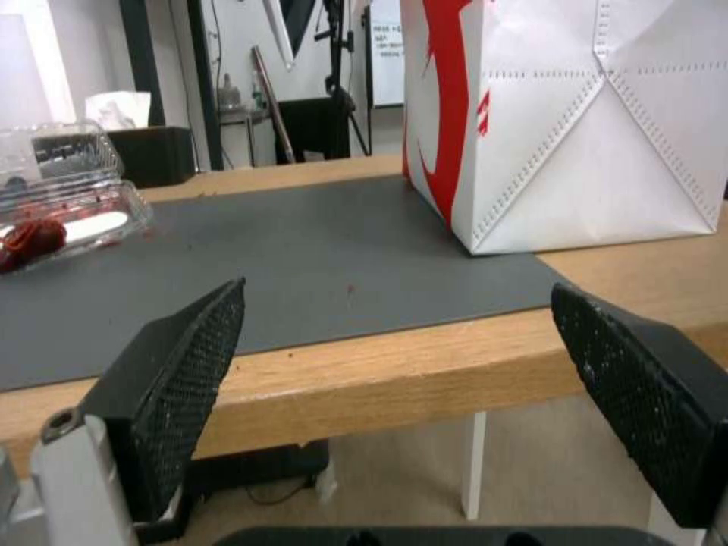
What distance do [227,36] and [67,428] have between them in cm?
290.6

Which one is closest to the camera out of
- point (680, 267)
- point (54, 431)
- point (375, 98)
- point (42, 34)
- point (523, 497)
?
point (54, 431)

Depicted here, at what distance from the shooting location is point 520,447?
119.6 centimetres

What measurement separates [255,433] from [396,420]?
0.065m

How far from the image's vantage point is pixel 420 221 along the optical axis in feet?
1.183

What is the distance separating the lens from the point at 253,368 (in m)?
0.184

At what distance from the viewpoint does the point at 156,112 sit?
86.7cm

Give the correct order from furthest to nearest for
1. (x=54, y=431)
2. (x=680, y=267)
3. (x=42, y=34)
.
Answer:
(x=42, y=34) → (x=680, y=267) → (x=54, y=431)

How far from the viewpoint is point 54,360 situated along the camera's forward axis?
0.682ft

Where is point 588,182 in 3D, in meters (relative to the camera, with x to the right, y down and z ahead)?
(0.158, -0.052, 0.261)

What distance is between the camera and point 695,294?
205mm

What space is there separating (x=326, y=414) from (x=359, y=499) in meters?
1.030

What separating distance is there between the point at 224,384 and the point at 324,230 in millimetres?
208

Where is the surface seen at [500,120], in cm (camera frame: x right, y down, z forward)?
(9.1, -8.0, 24.8)

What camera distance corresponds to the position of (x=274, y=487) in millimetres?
1143

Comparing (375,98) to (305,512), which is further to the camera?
(375,98)

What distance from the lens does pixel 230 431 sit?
0.550 ft

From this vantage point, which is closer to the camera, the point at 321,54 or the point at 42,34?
the point at 42,34

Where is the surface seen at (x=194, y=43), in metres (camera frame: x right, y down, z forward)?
(-0.581, -0.599, 1.236)

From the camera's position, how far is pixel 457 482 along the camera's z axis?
112.6 cm

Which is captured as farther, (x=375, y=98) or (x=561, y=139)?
(x=375, y=98)

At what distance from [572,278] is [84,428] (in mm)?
249

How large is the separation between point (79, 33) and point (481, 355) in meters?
0.943
